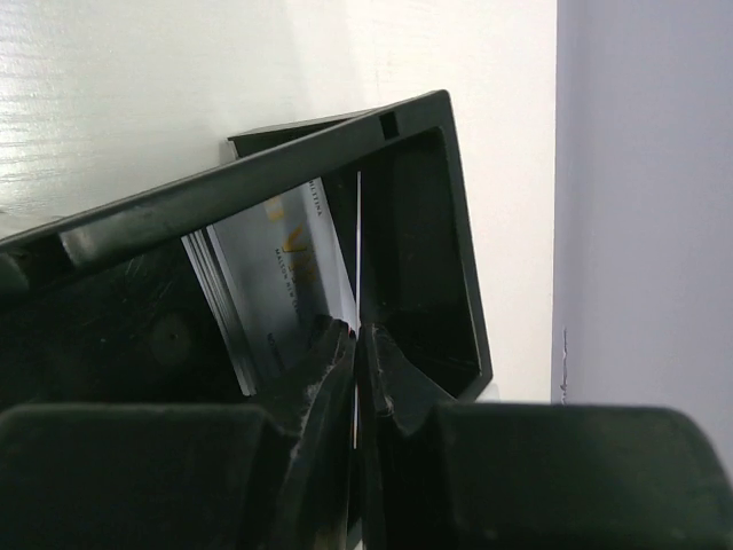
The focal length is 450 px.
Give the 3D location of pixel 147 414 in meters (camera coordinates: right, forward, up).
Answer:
(-0.016, 0.032, -0.010)

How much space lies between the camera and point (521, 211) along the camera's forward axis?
14.65 inches

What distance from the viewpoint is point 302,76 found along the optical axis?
198 mm

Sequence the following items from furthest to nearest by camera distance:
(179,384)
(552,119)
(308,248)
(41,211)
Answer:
(552,119) > (308,248) > (179,384) > (41,211)

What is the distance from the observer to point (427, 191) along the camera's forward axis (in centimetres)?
16.2

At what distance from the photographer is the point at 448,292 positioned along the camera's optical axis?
177 mm

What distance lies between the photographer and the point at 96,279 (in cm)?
14.6

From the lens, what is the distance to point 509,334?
15.36 inches

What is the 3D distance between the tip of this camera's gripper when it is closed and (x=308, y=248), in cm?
5.8

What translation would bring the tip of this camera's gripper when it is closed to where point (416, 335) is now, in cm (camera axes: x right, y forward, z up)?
(2.6, 5.0, -0.9)

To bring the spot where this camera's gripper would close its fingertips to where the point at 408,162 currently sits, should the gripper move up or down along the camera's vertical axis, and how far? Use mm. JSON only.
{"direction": "up", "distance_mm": 58}

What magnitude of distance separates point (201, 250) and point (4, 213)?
0.059 meters

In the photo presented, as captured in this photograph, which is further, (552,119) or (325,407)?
(552,119)

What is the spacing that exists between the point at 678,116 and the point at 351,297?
0.337 m

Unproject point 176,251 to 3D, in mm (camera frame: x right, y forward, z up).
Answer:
(-69, 163, 8)

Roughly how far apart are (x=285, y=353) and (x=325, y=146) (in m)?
0.115

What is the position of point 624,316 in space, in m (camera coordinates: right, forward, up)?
(0.254, 0.433, -0.044)

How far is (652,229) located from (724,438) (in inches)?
7.73

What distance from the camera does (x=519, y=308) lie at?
0.397 metres

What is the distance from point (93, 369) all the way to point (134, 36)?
0.113 m

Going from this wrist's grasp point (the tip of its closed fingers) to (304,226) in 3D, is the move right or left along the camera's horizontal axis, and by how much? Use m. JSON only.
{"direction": "left", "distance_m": 0.023}

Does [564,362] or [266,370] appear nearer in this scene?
[266,370]

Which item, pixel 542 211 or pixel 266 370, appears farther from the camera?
pixel 542 211

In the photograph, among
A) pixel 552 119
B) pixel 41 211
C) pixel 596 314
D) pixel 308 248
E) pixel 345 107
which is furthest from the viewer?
pixel 596 314

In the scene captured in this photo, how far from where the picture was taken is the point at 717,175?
35.6 centimetres

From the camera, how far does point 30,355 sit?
136 millimetres

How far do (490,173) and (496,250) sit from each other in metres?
0.061
